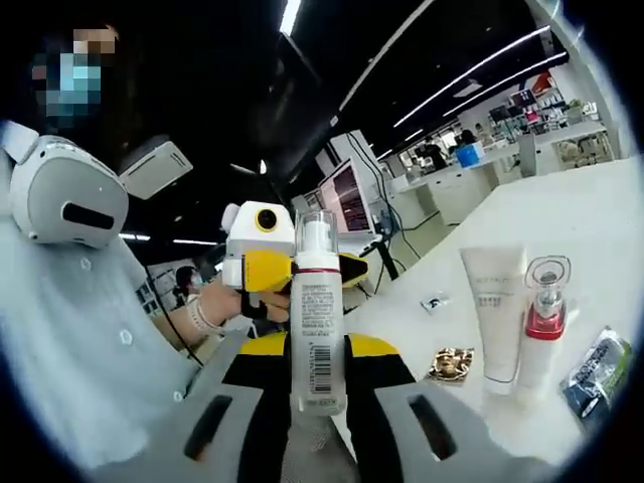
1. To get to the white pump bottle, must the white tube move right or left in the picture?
left
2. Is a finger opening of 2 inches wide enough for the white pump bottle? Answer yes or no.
yes
